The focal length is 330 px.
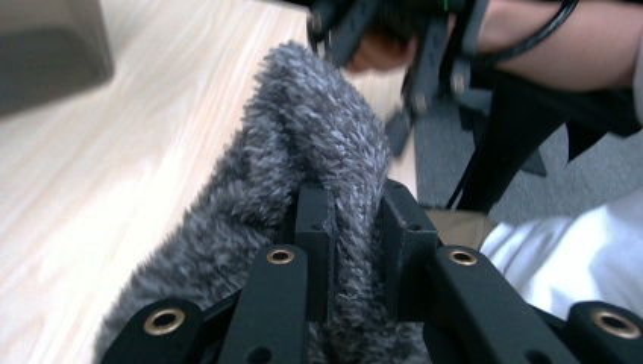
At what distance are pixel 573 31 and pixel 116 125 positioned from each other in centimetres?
42.1

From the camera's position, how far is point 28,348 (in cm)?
18.1

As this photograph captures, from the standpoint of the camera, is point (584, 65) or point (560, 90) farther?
point (560, 90)

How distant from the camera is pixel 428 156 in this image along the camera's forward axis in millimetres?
1322

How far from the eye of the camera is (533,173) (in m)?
1.364

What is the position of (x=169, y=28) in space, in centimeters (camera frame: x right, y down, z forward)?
(-18.0, -18.2, 38.7)

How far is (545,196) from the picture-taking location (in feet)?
4.255

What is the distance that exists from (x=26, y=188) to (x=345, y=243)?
265mm

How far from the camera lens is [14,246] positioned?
0.696 ft

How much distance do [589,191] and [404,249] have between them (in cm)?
168.8

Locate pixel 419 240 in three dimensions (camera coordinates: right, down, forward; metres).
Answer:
(0.023, 0.013, 0.076)

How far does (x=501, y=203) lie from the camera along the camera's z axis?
48.54 inches

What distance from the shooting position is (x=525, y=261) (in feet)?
1.102

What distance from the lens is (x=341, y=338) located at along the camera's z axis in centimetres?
9.0

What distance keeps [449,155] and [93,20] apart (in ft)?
4.255

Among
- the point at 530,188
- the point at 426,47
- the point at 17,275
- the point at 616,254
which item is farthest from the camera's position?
the point at 530,188

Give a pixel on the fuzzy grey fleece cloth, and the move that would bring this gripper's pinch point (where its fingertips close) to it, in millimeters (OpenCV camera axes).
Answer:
(304,182), offset (-15, -7, -14)

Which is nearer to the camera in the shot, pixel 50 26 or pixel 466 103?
pixel 50 26
